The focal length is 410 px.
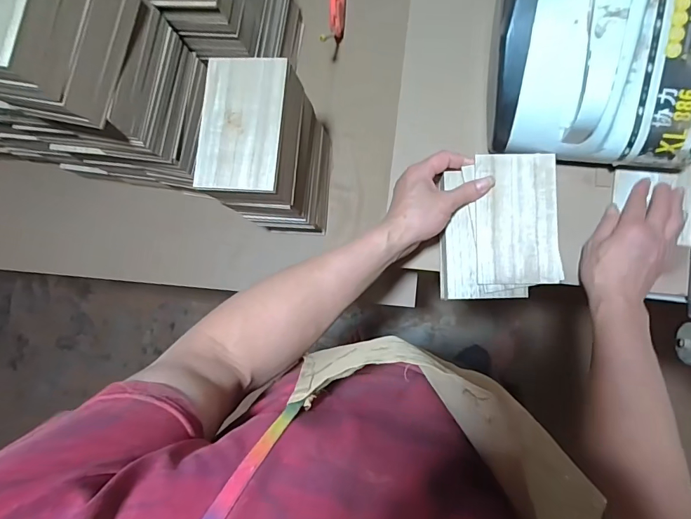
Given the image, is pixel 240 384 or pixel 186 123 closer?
pixel 240 384

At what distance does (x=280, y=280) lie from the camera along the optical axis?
0.43 metres

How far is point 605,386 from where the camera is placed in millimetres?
402

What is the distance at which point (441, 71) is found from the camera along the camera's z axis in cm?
57.8

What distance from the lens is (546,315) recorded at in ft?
4.14

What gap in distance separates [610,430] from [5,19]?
0.68 metres

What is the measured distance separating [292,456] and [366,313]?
1.19 meters

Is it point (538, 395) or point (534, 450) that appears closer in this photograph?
point (534, 450)

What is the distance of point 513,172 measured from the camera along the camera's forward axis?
49.6cm

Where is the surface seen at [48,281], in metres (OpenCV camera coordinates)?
(-1.181, 0.091, 1.707)

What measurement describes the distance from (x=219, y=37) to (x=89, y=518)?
61.1cm

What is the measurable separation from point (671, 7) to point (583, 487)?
499mm

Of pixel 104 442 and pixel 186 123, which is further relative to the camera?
pixel 186 123

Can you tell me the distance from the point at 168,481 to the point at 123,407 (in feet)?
0.29

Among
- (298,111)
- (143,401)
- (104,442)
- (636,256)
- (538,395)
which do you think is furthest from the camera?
(538,395)

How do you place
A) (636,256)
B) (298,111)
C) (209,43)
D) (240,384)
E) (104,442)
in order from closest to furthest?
(104,442) < (240,384) < (636,256) < (298,111) < (209,43)

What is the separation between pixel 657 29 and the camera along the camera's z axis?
1.440 ft

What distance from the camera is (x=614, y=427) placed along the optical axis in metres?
0.38

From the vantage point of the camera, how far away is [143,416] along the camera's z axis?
0.26m

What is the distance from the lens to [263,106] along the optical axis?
0.49 meters

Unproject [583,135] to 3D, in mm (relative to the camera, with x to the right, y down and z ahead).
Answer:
(269, -139, 454)

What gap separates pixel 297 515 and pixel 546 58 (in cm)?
47.8

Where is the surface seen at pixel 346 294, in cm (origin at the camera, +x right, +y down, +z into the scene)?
(0.2, 3.9, 44.1)
